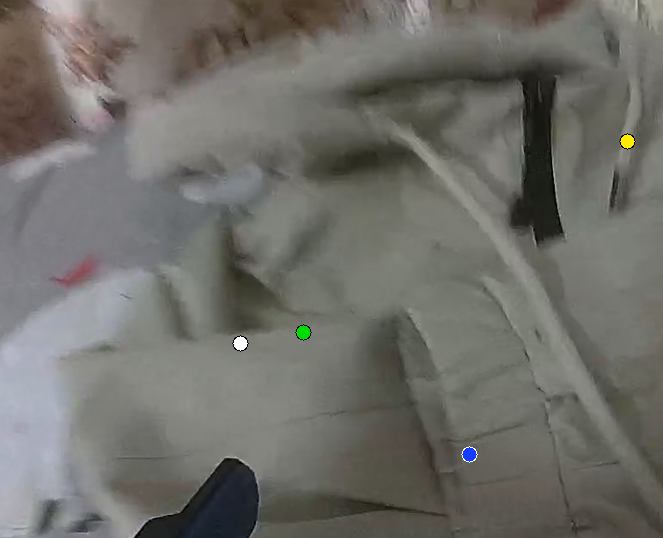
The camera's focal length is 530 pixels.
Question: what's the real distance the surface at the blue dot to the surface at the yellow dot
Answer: Estimated: 162 mm.

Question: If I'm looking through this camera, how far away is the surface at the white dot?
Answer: It's about 161 mm away.

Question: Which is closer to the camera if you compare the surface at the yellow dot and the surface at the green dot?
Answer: The surface at the green dot is nearer.

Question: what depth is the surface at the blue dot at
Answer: 135 mm or so.

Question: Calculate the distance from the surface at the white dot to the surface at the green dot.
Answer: Around 21 mm.

